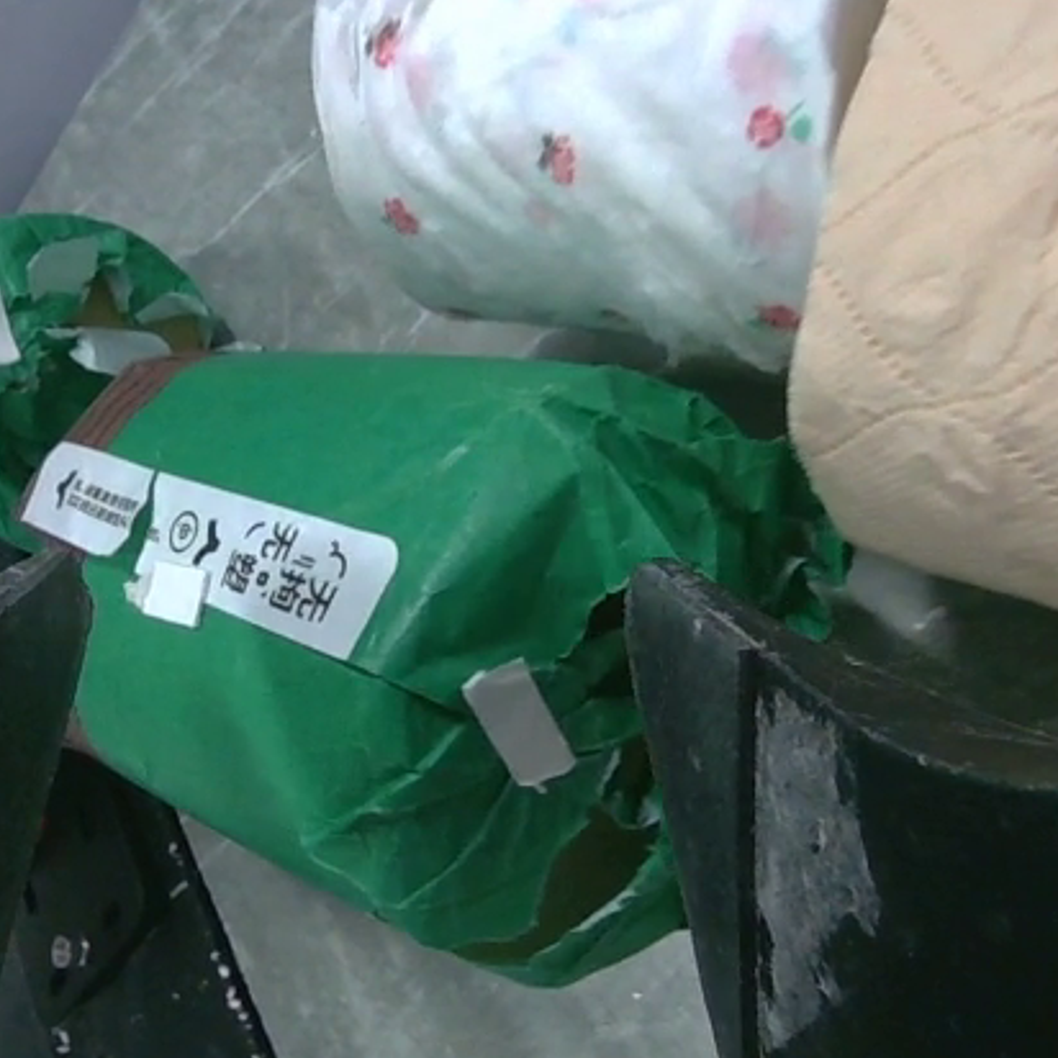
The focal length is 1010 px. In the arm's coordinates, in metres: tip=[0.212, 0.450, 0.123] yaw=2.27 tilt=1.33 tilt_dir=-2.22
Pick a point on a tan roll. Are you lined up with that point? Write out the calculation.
Tan roll: pixel (995, 381)
Spot straight below the gripper: (380, 568)
Error right in the picture: about 0.081 m
Error up in the picture: about 0.013 m
Picture right, in the arm's axes = (cos(yaw), sin(yaw)) = (cos(2.27), sin(2.27)) = (-0.644, 0.765)
Picture up, in the arm's axes = (-sin(yaw), cos(yaw)) = (-0.765, -0.644)
Move = error right * picture right + error up * picture up = 0.081 * (-0.644, 0.765) + 0.013 * (-0.765, -0.644) = (-0.062, 0.054) m
Target = tip + move = (0.212, 0.450) + (-0.062, 0.054) = (0.150, 0.504) m
Length of the move = sqrt((-0.062)^2 + 0.054^2) = 0.082 m
Lined up (within 0.02 m)? 0.082 >= 0.02, so no
